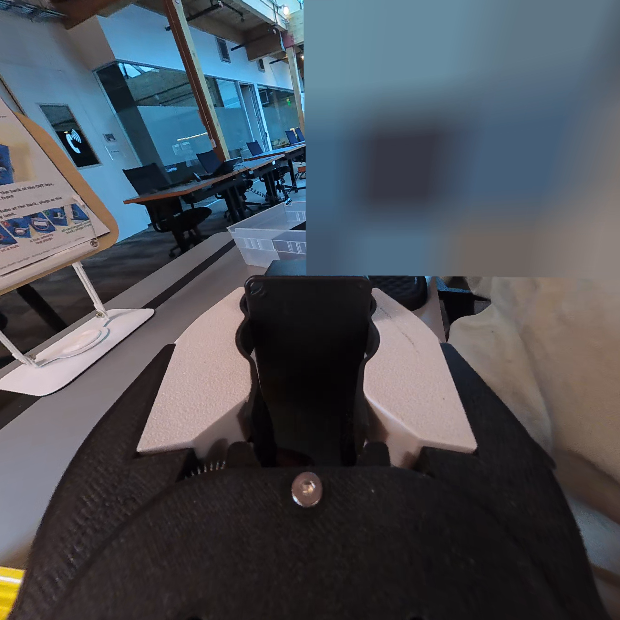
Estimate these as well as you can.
How far away does the person @ (520, 369) sit from the point where this was shot? Approximately 22.2 cm.
Which lies at the greater depth: the flat black USB hub @ (307, 352) or the white stand @ (77, 335)? The white stand.
Tell me the distance between the point at (304, 334) and the person @ (520, 369). Approximately 22.0 cm.
I want to know how far the flat black USB hub @ (307, 352) is from the white stand @ (77, 335). Approximately 60.8 cm.
Camera distance of the grey table @ (40, 453)? Approximately 30.5 cm.
Depth reading at the point at (304, 334)? Approximately 10.4 cm.
What's the depth to the point at (112, 4)? Approximately 357.2 cm.
How far does the camera sit from the point at (110, 379)? Approximately 39.3 cm.
